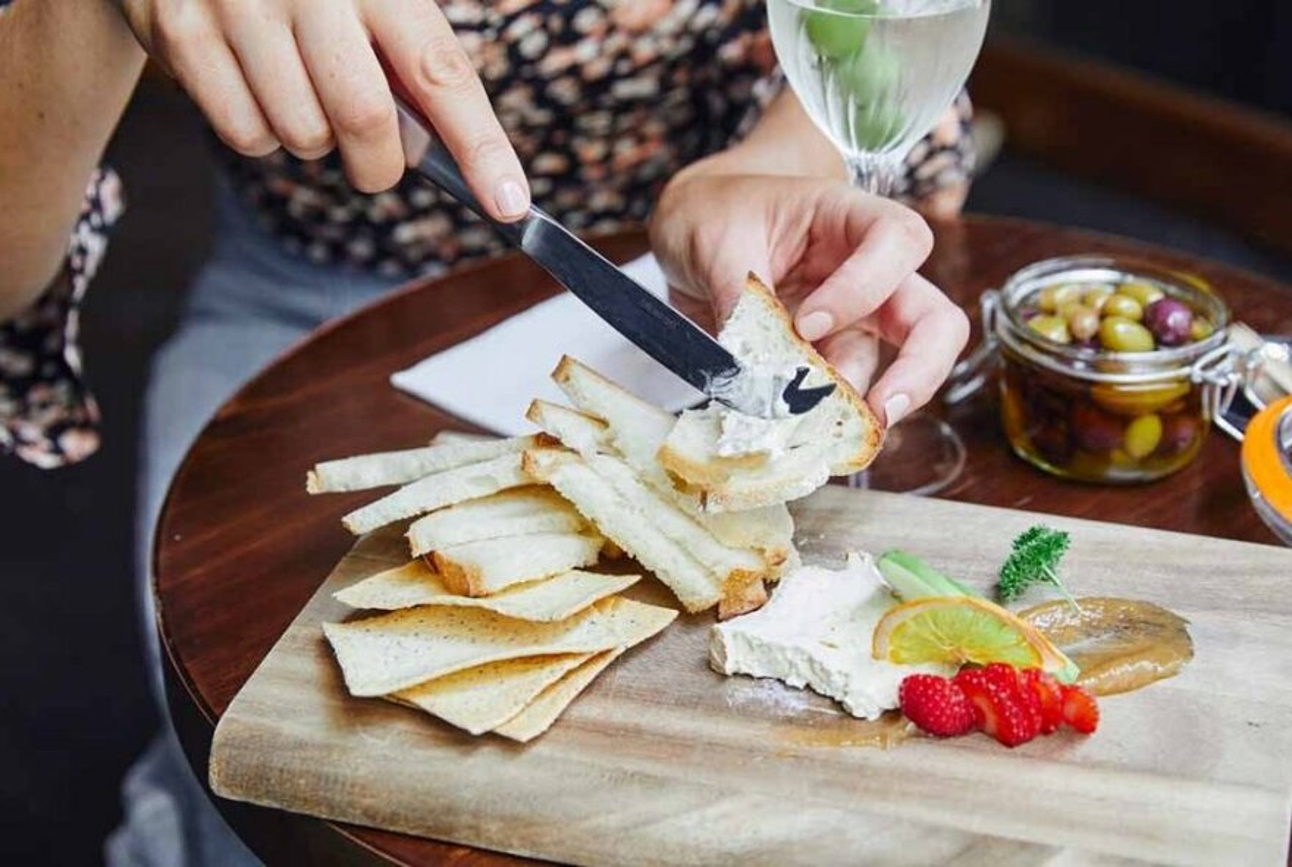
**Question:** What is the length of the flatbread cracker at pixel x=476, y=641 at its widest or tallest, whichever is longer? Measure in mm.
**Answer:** close to 117 millimetres

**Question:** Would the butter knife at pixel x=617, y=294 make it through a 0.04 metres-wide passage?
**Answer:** yes

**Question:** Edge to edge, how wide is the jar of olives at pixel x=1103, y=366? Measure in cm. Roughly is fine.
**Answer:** I'd say 10 centimetres.

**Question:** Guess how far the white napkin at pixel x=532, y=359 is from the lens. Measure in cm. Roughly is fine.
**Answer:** 103 centimetres from the camera.

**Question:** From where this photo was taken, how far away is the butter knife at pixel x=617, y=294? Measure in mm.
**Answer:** It's 852 millimetres away.

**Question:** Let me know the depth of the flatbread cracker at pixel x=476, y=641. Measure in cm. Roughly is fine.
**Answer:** Maybe 81 centimetres.

